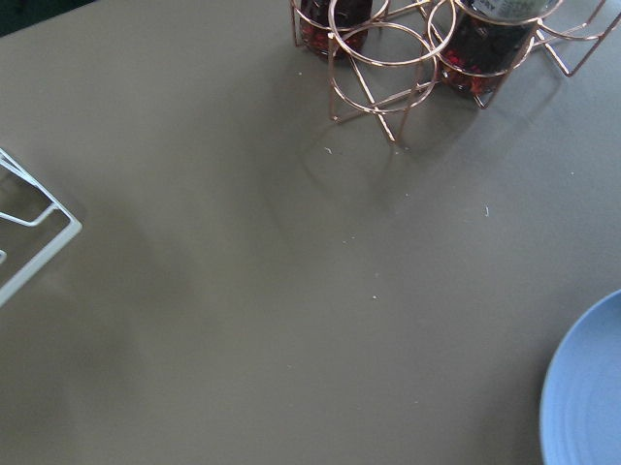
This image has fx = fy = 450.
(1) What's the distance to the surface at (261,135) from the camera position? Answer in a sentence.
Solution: The surface at (261,135) appears at a camera distance of 41.7 cm.
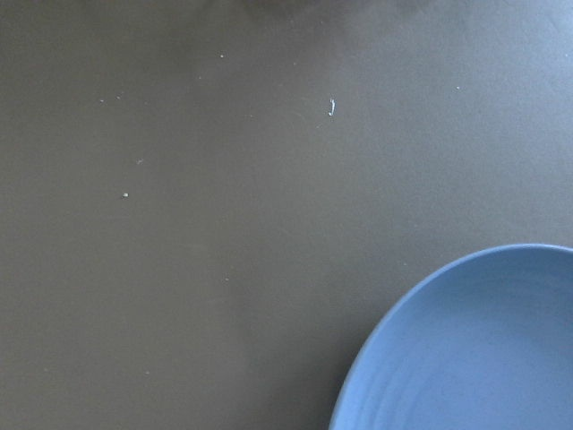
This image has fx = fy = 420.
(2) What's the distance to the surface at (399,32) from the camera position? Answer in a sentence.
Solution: The surface at (399,32) appears at a camera distance of 26.5 cm.
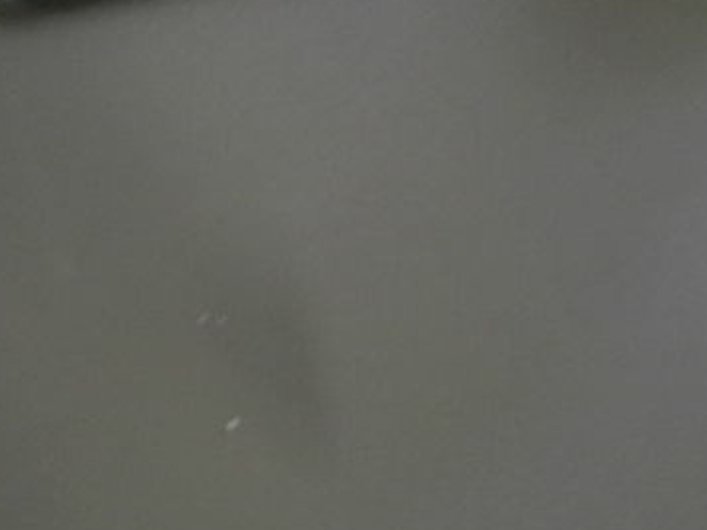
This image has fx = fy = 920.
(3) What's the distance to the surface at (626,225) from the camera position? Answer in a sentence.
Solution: The surface at (626,225) appears at a camera distance of 27.3 cm.
